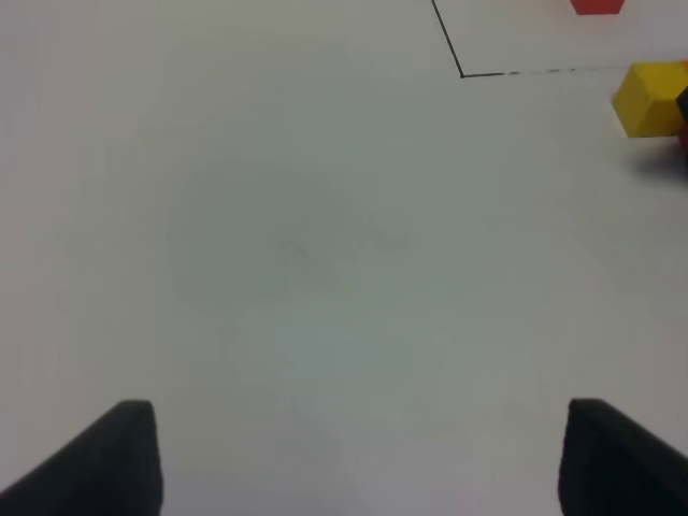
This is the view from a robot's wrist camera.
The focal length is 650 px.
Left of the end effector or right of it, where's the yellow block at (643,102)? right
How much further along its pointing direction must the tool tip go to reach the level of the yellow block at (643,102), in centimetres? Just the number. 37.8
